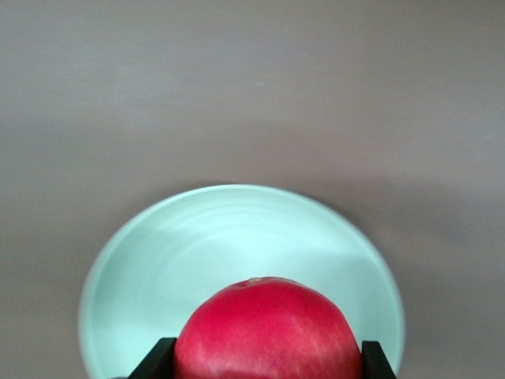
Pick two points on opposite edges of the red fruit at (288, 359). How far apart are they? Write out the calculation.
True span ~ 7.2 cm
Opposite edges: (174, 359), (361, 359)
Apparent span = 361 - 174 = 187 px
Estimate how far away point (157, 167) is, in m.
0.250
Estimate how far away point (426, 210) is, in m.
0.258
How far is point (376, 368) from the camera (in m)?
0.126
